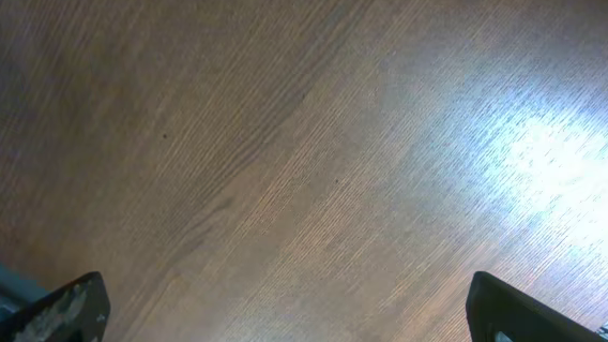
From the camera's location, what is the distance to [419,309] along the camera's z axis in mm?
355

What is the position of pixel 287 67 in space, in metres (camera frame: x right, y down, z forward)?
(-0.014, -0.086, 0.286)

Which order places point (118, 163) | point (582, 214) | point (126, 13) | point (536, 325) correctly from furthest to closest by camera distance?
point (582, 214) > point (118, 163) > point (126, 13) > point (536, 325)

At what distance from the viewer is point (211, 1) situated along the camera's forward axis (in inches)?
10.61

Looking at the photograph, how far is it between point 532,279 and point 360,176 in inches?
7.98

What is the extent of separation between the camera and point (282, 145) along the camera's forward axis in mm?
304

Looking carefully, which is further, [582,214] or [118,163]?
[582,214]

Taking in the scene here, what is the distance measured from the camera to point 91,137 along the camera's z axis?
0.978 ft

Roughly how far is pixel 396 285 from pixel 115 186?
0.933 ft

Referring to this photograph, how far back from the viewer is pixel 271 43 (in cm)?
28.0

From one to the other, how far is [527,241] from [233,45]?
1.057 feet

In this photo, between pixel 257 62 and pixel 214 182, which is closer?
pixel 257 62

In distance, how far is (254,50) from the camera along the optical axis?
0.281 m

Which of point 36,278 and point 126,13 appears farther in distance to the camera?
point 36,278

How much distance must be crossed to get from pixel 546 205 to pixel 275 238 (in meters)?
0.251

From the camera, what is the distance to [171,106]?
0.959ft

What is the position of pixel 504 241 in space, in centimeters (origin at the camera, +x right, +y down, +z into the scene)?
(18.9, 6.7, 33.5)

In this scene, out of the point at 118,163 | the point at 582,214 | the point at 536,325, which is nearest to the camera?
the point at 536,325

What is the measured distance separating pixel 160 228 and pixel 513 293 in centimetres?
30.7

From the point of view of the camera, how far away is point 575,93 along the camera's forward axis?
0.297m

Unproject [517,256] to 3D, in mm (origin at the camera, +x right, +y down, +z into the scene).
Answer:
(204, 82, 341)

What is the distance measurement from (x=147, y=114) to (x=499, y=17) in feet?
0.988

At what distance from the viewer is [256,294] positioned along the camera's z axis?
0.347m
